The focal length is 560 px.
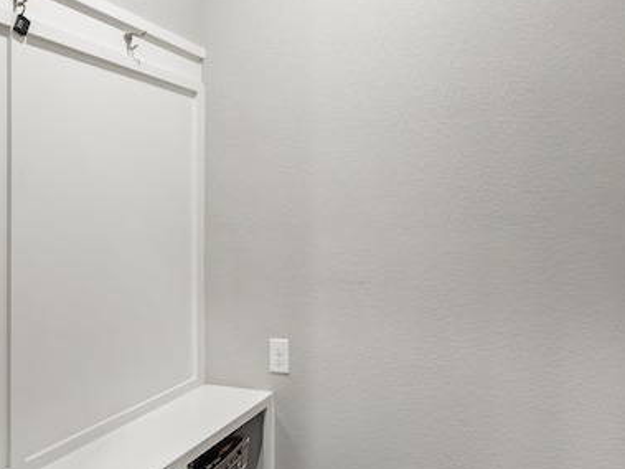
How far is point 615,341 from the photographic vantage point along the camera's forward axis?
1655 mm

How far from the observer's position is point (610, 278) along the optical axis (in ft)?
5.43

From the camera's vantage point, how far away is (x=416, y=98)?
1.85m

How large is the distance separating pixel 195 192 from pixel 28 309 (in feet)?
2.68

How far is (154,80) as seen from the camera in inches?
72.8

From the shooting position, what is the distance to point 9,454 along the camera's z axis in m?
1.33

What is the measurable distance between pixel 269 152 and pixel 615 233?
3.75ft

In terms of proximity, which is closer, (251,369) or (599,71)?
(599,71)

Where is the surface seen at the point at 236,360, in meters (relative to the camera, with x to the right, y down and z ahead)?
(-0.28, 0.47, 2.08)

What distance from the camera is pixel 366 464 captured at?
1911mm

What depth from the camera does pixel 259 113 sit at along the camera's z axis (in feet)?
6.69

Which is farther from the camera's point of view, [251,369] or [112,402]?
[251,369]

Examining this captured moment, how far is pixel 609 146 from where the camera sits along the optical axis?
1658 mm

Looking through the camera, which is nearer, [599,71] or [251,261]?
[599,71]

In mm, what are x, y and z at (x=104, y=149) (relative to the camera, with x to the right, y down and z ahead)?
(-605, -246, 1639)

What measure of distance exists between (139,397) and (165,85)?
103cm

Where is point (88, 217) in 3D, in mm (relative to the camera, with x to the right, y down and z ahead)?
(-629, -48, 1574)

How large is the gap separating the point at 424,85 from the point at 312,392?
1110 mm

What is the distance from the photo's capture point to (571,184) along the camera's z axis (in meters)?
1.69

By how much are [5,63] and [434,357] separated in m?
1.47

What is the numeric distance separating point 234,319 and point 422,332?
2.27ft
